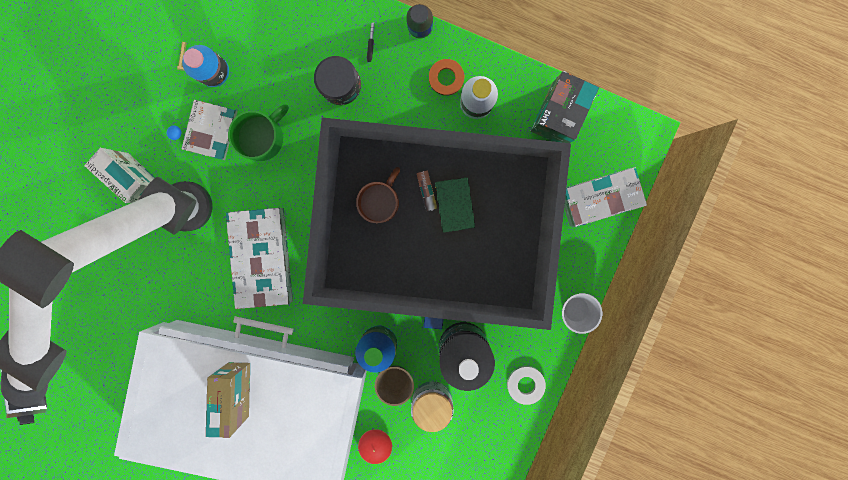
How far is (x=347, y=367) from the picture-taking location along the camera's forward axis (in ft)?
6.211

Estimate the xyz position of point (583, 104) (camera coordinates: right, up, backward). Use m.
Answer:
(0.260, 0.221, -1.852)

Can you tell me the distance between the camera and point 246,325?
6.702 feet

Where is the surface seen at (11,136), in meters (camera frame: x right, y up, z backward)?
(-0.740, 0.186, -2.039)

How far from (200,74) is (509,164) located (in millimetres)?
560

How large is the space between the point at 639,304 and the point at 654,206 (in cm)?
31.2

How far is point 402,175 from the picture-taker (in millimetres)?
2031

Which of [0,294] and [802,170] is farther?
[802,170]

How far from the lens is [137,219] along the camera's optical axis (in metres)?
1.676

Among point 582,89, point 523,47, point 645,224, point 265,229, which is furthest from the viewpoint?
point 523,47

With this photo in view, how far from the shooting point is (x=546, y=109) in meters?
1.853

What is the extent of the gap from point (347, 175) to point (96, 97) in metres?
0.471

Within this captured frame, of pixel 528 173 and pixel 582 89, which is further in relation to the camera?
pixel 528 173

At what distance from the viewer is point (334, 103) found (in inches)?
78.95

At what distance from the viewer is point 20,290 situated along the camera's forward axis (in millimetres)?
1365

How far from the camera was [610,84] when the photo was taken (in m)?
2.771

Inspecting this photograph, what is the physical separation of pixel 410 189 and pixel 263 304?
0.330 meters
